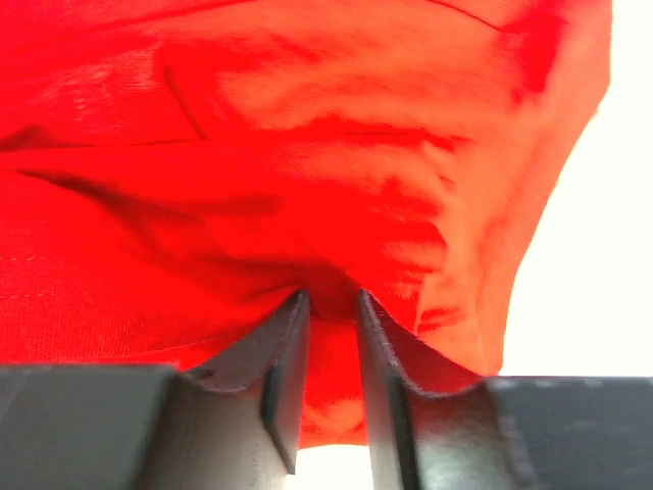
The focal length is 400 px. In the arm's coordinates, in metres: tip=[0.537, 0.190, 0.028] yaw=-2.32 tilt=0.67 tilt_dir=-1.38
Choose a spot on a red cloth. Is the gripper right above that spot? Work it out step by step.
Red cloth: at (209, 158)
Spot straight below the gripper: (330, 299)
Offset right in the picture: about -0.038 m
Offset up in the picture: about 0.054 m
Picture right, in the arm's axes = (cos(yaw), sin(yaw)) = (cos(-2.32), sin(-2.32)) = (-0.681, -0.732)
Picture up, in the arm's axes = (-sin(yaw), cos(yaw)) = (0.732, -0.681)
Move = offset right * picture right + offset up * picture up = -0.038 * (-0.681, -0.732) + 0.054 * (0.732, -0.681) = (0.065, -0.009) m
Goal = tip + move = (0.537, 0.190) + (0.065, -0.009) = (0.602, 0.181) m
Distance to move = sqrt(0.065^2 + (-0.009)^2) = 0.066 m
Lined up (within 0.02 m)? 0.066 >= 0.02, so no
